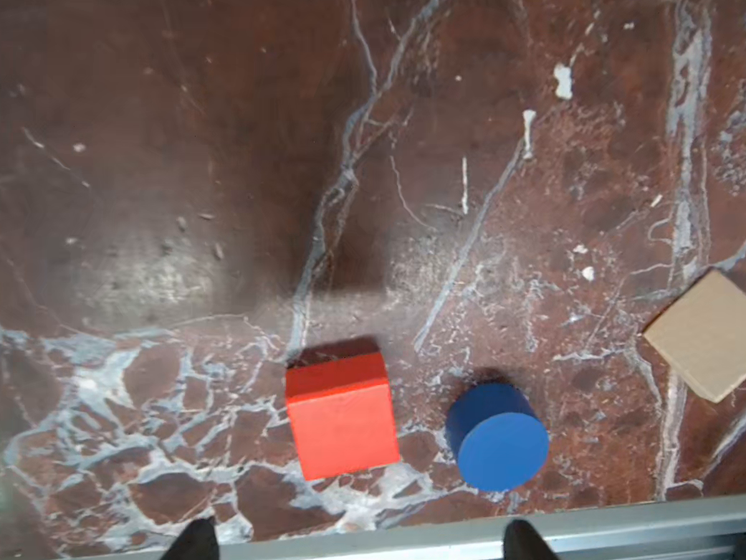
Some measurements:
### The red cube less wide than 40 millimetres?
Yes.

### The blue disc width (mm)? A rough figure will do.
28 millimetres.

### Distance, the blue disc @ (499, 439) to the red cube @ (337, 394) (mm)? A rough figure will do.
55 millimetres.

